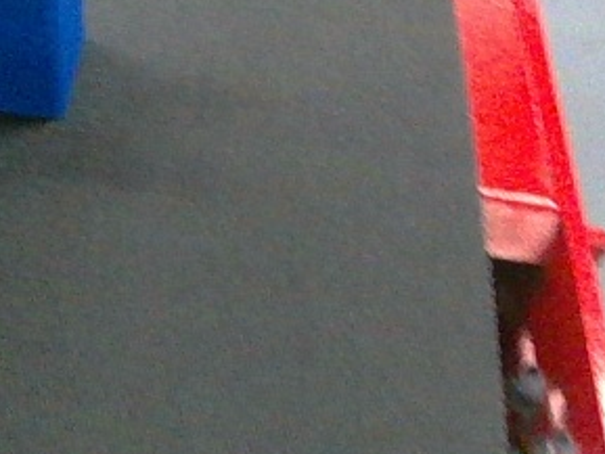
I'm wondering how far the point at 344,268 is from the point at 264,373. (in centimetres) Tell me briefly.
distance from the point at 264,373 to the point at 344,268 is roughly 4.7cm
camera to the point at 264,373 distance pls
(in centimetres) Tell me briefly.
Seen from the camera, the point at 264,373 lies at a depth of 25.4cm.
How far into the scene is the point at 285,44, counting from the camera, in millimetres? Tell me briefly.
Seen from the camera, the point at 285,44 lies at a depth of 338mm.
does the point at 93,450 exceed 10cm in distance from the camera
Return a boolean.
True
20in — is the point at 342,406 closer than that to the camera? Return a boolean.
True
